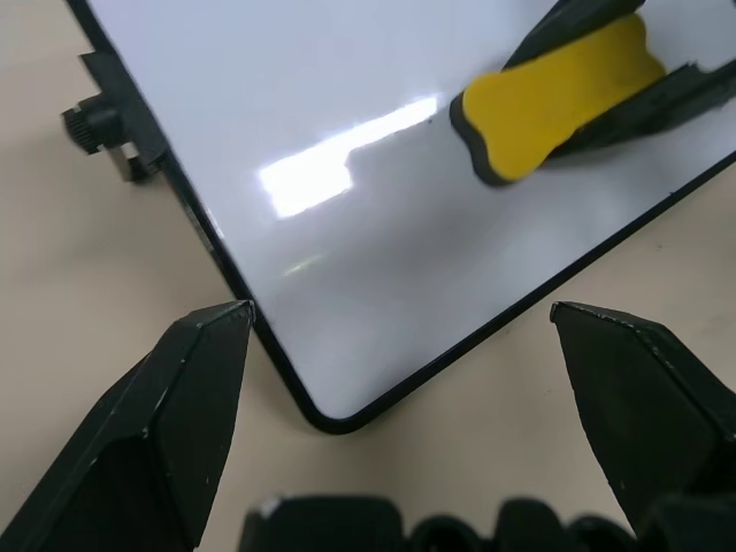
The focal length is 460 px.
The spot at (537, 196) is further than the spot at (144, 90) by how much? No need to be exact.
4 cm

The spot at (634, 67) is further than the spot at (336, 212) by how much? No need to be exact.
2 cm

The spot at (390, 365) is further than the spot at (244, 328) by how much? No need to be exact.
4 cm

